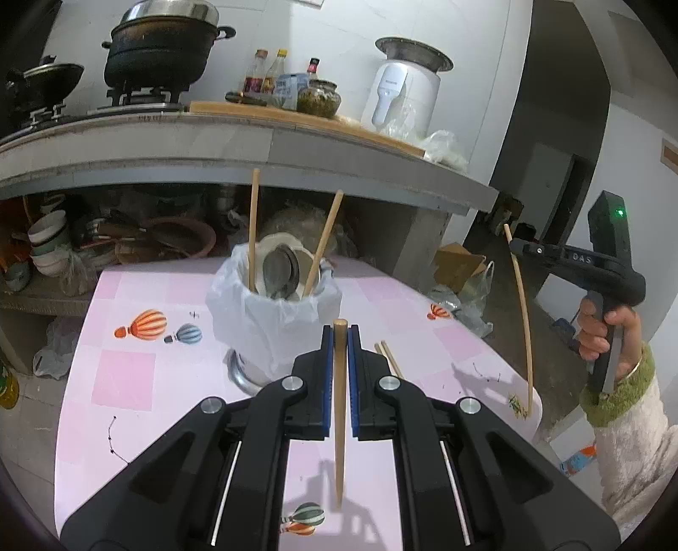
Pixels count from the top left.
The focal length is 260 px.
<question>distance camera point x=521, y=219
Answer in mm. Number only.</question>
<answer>3788</answer>
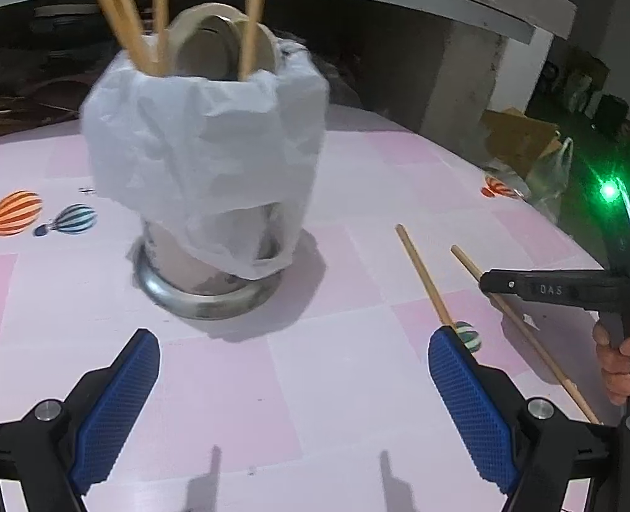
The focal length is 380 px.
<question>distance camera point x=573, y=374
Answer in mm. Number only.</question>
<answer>272</answer>
